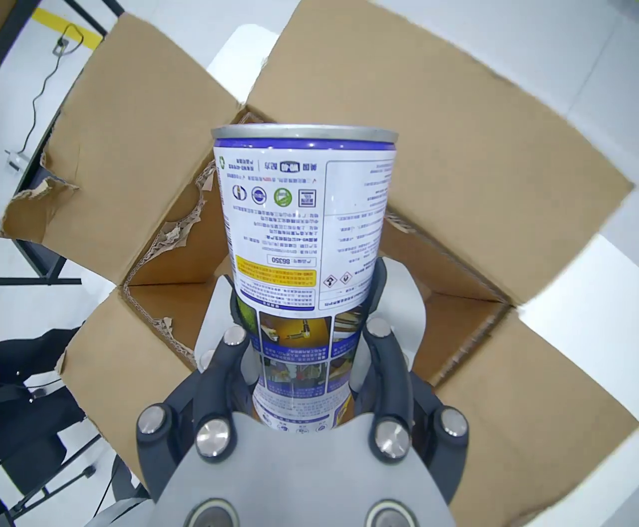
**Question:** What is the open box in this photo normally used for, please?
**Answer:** It is normally used for storing, packing or shipping goods.

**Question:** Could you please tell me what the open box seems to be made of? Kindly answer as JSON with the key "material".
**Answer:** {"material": "cardboard"}

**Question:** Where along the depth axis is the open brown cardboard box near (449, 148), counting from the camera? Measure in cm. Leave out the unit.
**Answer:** 18.9

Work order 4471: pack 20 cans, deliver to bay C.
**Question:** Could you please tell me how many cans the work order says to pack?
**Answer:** 20 cans

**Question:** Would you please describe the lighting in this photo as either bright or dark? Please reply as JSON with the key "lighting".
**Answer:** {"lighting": "bright"}

